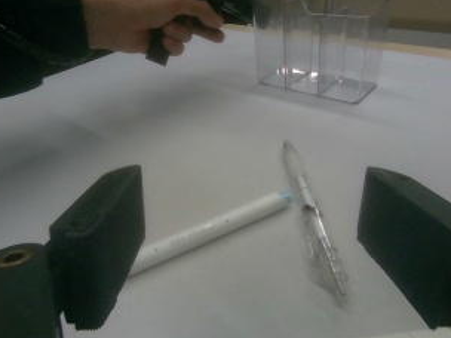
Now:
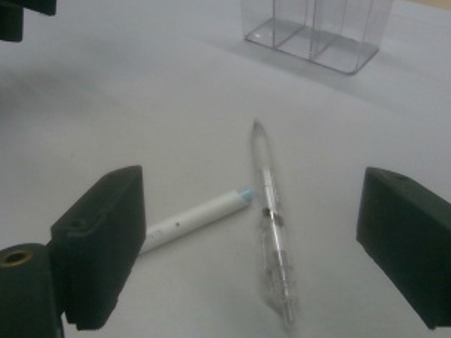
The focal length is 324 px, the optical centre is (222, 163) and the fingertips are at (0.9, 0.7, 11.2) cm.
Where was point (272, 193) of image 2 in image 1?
[309, 193]
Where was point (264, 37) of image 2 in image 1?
[277, 81]
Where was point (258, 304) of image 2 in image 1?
[307, 287]
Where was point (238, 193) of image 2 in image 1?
[278, 195]
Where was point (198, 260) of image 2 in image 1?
[247, 251]
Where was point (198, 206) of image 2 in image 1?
[243, 206]
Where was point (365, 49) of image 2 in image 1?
[365, 86]
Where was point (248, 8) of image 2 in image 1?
[261, 61]
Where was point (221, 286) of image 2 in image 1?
[272, 271]
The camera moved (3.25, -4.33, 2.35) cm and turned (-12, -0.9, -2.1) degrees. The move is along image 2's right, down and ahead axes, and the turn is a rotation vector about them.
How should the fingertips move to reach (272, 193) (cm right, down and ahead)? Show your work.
In image 1: (309, 193)
Lens distortion: small
With the camera's turn undone = (309, 193) rotated by (12, 0.9, 2.1) degrees = (315, 128)
Shift in y = 128 - 193 = -65 px
Pixels from centre = 128 - 163 = -35 px
Depth = (focal length × move down - pixels from centre × move ahead) / shift = (324 × (-4.33) - (-35) × 2.35) / (-65) = (-1402.92 - (-82.25)) / (-65) = -1320.67 / (-65) = 20.3 cm
Right of the camera = (x - centre x) × depth / focal length = (272 - 222) × 20.3 / 324 = 3.1 cm
Down from the camera = (y - centre y) × depth / focal length = (193 - 163) × 20.3 / 324 = 1.9 cm
Offset = (right, down, depth) - fingertips = (3.1, 1.9, 20.3) - (0.9, 0.7, 11.2) = (2.2, 1.2, 9.1) cm
Would closing now pinch that exact spot? no
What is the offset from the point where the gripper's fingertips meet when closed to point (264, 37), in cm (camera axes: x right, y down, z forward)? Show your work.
In image 1: (277, 81)
Lens distortion: small
With the camera's turn undone = (277, 81) rotated by (12, 0.9, 2.1) degrees = (291, 6)
Shift in y = 6 - 37 = -31 px
Pixels from centre = 6 - 163 = -157 px
Depth = (focal length × move down - pixels from centre × move ahead) / shift = (324 × (-4.33) - (-157) × 2.35) / (-31) = (-1402.92 - (-368.95)) / (-31) = -1033.97 / (-31) = 33.4 cm
Right of the camera = (x - centre x) × depth / focal length = (264 - 222) × 33.4 / 324 = 4.3 cm
Down from the camera = (y - centre y) × depth / focal length = (37 - 163) × 33.4 / 324 = -13.0 cm
Offset = (right, down, depth) - fingertips = (4.3, -13.0, 33.4) - (0.9, 0.7, 11.2) = (3.4, -13.7, 22.2) cm
Would closing now pinch that exact spot? no
